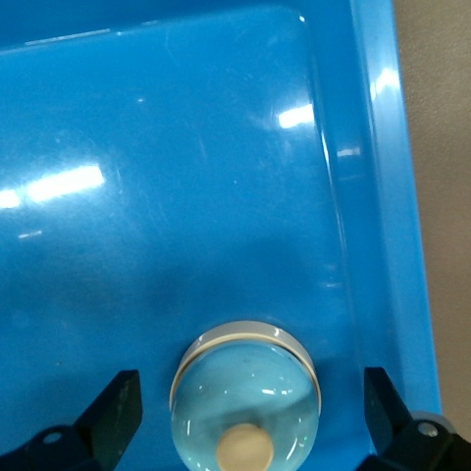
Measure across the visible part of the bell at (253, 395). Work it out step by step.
Actual span ≈ 6.1 cm
Endpoints: (170, 395), (320, 395)
Span in the image = 320 - 170 = 150 px
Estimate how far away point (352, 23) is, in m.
0.126
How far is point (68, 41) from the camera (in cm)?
14.8
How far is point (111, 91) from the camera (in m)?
0.152
